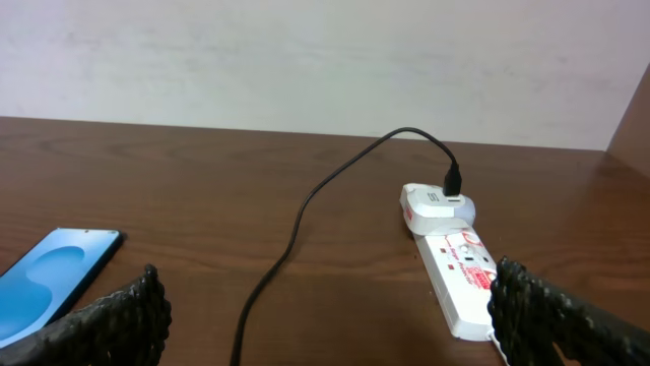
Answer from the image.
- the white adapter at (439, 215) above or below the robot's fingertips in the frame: Above
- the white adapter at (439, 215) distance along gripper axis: 0.22 m
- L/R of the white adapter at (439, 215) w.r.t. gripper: Right
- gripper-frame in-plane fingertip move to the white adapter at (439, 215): 0.12 m right and 0.10 m down
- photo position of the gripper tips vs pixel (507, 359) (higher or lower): Higher
